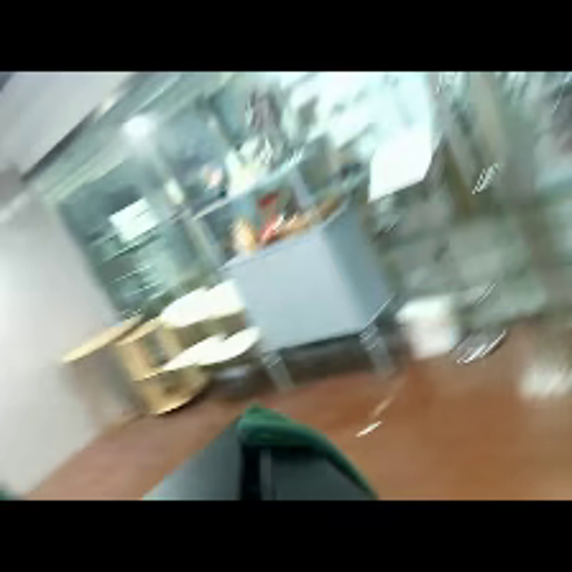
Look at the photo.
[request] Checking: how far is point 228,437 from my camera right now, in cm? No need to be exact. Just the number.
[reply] 17
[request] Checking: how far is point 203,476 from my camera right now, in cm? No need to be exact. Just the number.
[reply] 14
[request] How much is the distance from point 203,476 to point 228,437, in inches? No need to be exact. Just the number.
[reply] 1
